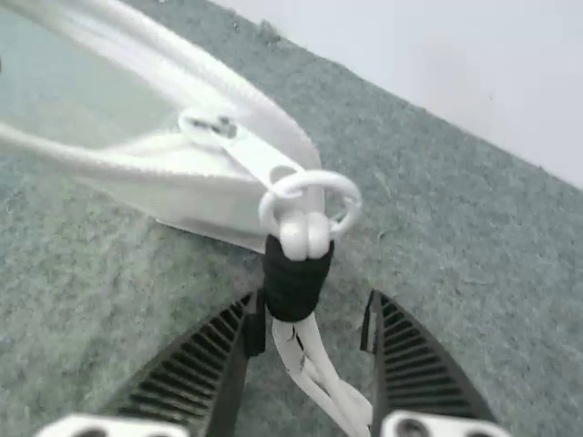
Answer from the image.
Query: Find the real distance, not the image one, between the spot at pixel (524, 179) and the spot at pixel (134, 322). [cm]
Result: Approximately 33.8 centimeters
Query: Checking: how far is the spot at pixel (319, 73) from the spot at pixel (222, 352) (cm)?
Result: Approximately 39.8 centimeters
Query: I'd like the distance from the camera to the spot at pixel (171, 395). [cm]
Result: Approximately 8.3 centimeters
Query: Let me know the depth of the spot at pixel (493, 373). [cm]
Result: Approximately 25.3 centimeters
